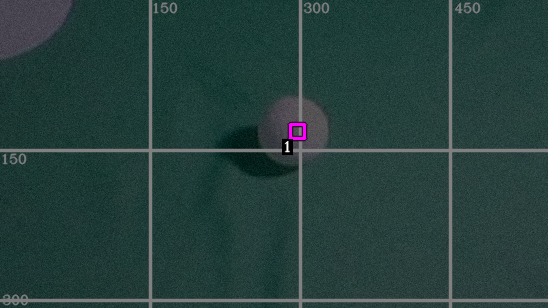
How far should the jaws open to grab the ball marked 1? About 41 mm.
